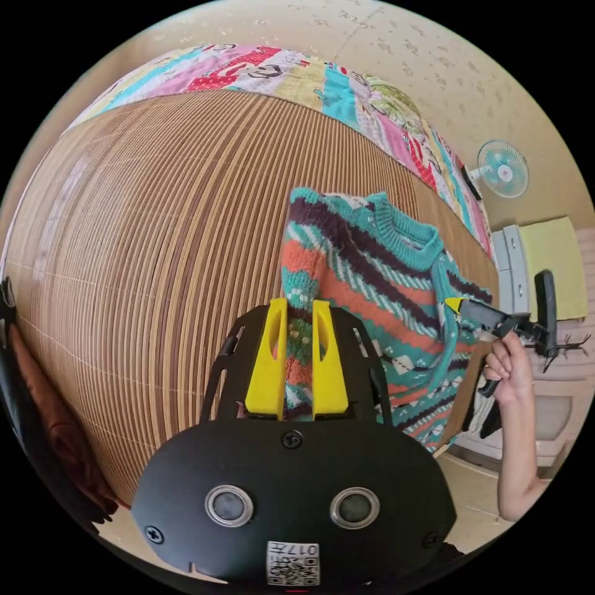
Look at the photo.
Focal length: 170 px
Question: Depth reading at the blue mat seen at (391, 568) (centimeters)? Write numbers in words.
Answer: Not visible.

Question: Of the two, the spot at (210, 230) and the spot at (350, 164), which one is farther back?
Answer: The spot at (350, 164).

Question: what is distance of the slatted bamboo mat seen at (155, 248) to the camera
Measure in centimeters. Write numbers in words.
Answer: Sixteen centimetres.

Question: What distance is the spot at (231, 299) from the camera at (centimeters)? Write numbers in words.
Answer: Nineteen centimetres.

